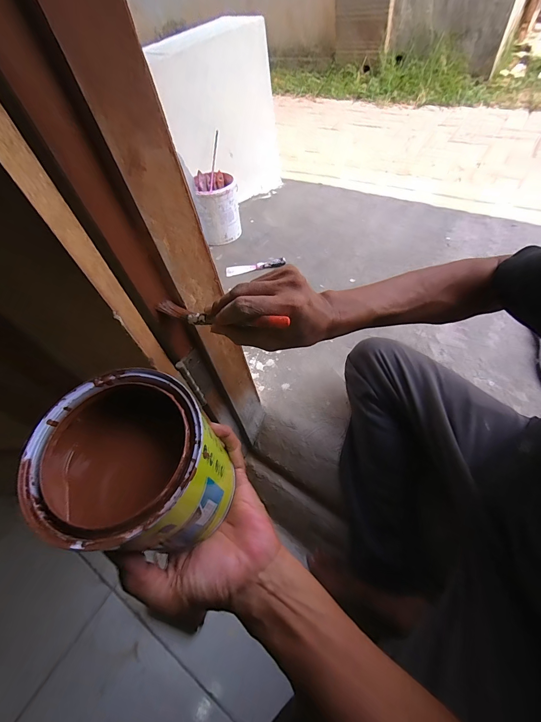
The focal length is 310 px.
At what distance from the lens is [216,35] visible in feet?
3.175

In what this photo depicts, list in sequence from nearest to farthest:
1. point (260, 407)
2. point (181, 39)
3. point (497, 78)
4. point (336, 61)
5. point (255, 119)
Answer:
point (260, 407), point (181, 39), point (255, 119), point (497, 78), point (336, 61)

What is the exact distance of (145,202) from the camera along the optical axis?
0.912ft

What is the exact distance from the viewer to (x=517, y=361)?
0.719m

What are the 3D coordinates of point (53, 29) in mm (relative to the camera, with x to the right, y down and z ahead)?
(-131, -200, 188)

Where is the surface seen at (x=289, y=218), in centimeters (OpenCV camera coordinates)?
(7.9, -57.7, 125.2)

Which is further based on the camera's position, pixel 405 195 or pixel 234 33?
pixel 405 195

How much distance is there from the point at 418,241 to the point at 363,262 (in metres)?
0.243

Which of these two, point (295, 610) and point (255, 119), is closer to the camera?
point (295, 610)

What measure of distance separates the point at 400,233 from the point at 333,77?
1.739m

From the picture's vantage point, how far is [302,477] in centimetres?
66.1

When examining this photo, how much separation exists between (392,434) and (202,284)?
1.312 ft

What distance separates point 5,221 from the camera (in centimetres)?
21.2

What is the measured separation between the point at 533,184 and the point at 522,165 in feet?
0.812

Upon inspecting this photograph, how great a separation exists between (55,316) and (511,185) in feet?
5.731

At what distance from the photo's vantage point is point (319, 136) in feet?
5.796

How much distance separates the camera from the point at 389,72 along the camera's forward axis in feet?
6.543

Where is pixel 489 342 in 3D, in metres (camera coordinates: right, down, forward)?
(0.535, -0.044, 0.756)

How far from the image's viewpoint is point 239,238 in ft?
3.805

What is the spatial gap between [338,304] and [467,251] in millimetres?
969

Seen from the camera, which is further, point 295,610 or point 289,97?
point 289,97

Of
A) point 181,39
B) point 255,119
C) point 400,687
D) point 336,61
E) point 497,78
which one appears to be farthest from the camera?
point 336,61

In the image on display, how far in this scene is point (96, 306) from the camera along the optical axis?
273 millimetres
